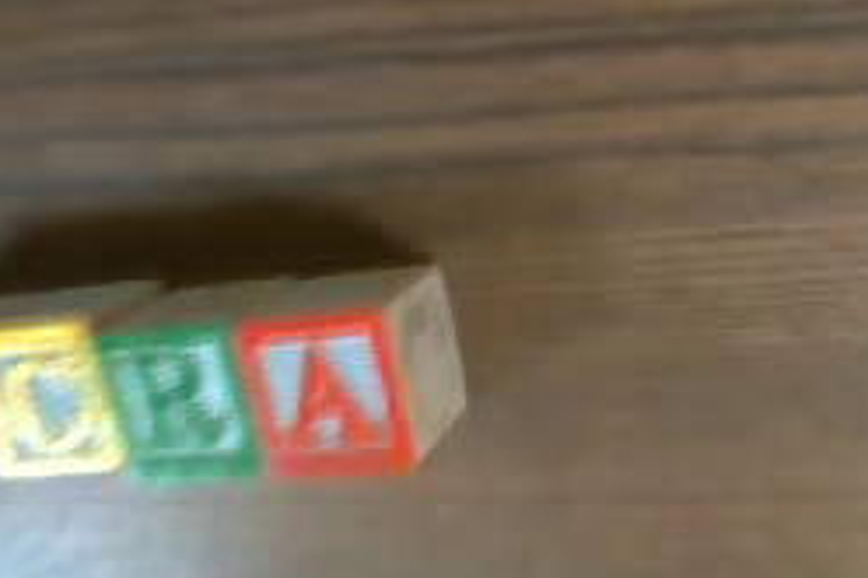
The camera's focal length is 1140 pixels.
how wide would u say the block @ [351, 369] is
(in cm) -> I'd say 3.8cm.
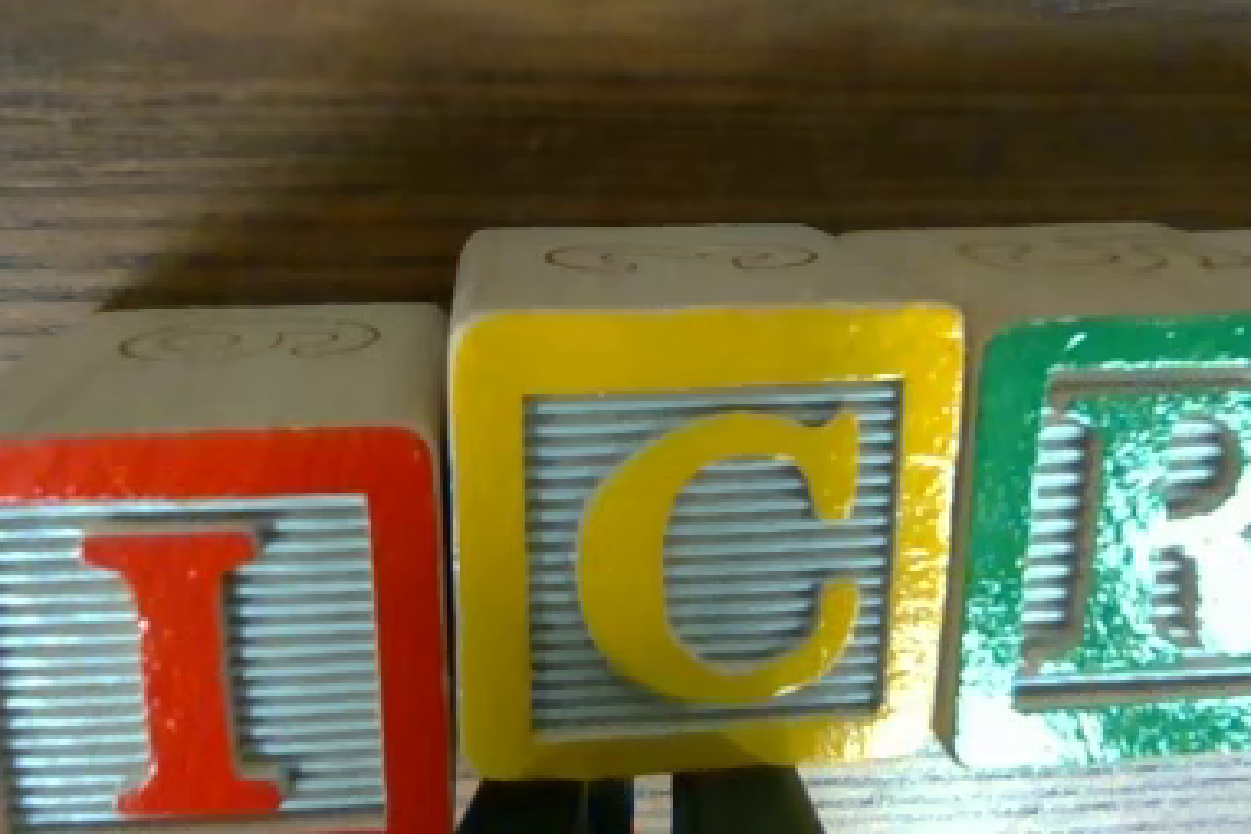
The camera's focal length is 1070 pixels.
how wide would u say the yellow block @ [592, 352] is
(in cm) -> I'd say 3.0cm.
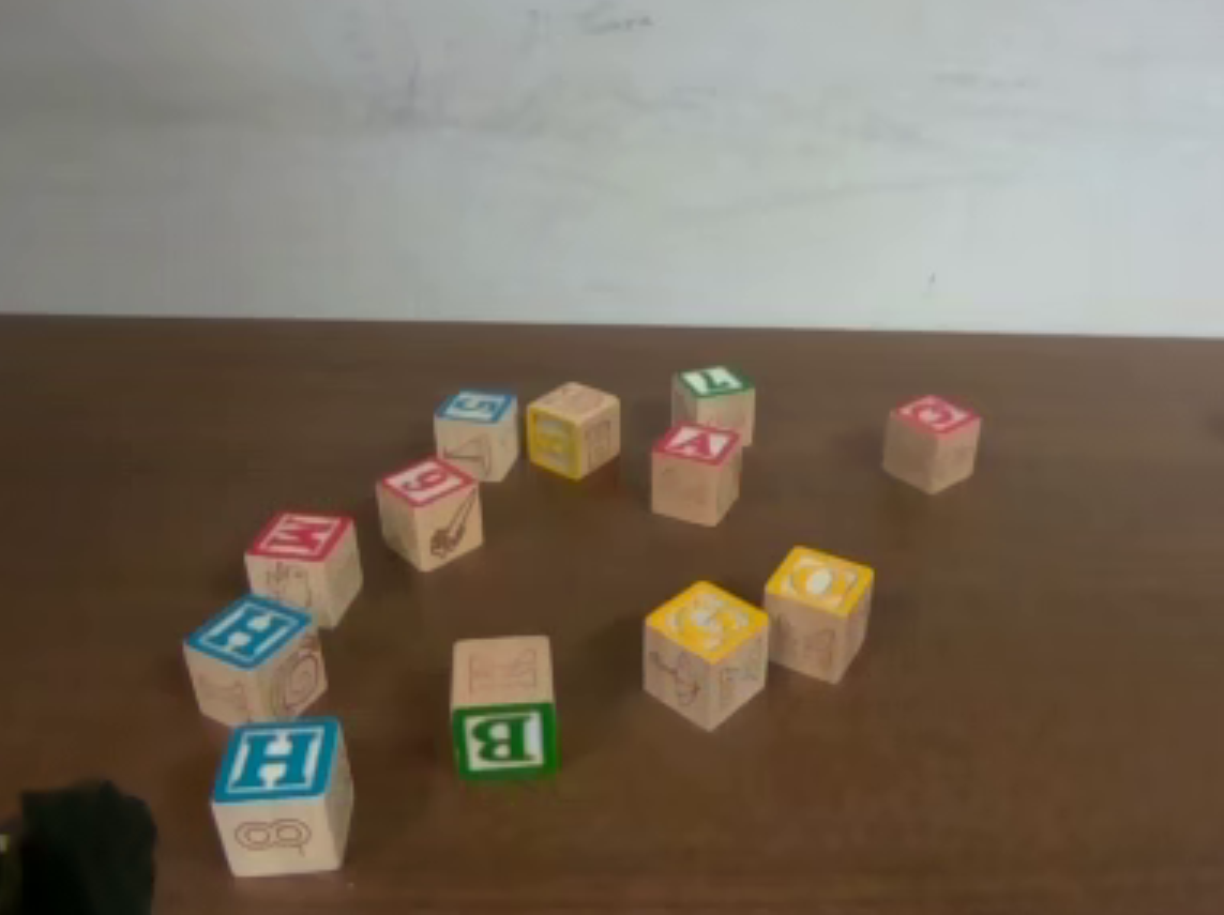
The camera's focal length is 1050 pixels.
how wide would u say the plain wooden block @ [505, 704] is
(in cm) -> I'd say 2.9cm.
